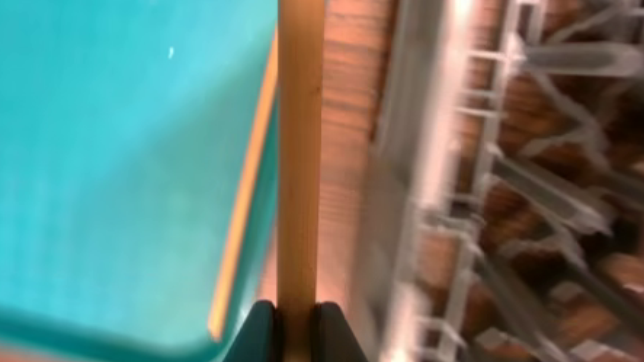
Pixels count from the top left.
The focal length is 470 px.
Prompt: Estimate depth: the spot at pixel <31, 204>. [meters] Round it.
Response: 0.25 meters.

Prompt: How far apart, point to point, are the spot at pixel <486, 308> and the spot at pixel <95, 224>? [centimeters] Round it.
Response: 22 centimeters.

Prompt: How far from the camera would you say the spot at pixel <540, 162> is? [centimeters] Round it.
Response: 25 centimeters.

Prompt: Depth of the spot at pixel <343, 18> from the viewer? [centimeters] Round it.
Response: 23 centimeters.

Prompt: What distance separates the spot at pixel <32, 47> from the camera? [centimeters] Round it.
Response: 23 centimeters.

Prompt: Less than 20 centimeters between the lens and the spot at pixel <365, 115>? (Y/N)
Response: N.

